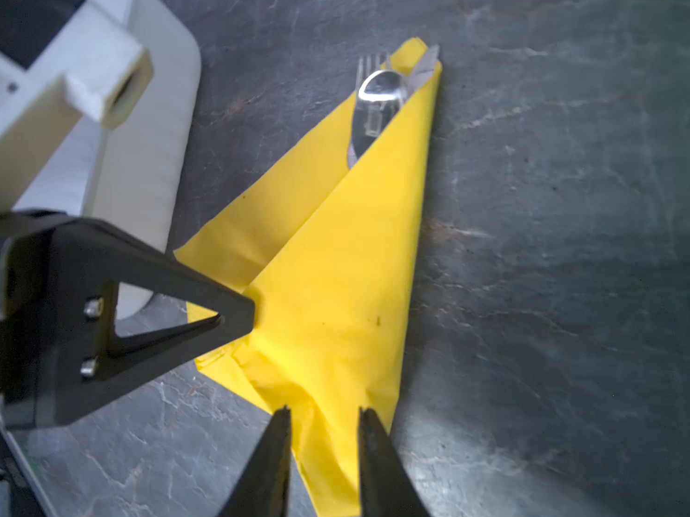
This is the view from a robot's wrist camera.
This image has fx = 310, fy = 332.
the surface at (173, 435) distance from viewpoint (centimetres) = 20.8
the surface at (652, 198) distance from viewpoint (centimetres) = 12.1
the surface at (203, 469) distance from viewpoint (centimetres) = 19.4
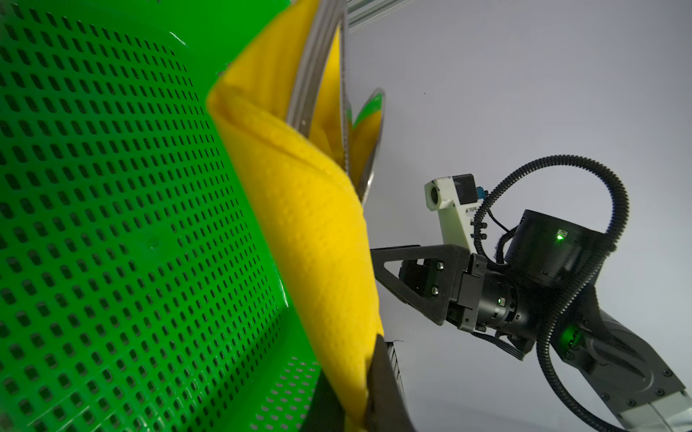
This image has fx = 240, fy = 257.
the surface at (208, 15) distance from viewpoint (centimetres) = 19.9
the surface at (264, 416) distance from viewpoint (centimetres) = 20.3
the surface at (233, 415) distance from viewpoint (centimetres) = 20.1
